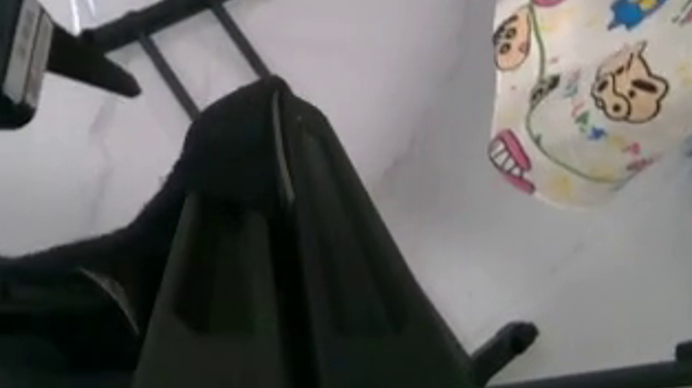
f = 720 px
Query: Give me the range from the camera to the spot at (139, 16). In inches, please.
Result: 41.5 in.
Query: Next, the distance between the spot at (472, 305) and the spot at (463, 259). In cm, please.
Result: 7.2 cm.
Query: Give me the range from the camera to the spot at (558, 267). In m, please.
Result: 1.261 m.
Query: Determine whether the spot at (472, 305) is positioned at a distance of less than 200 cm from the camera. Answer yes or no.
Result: Yes.
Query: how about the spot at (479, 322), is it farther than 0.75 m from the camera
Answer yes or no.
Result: Yes.
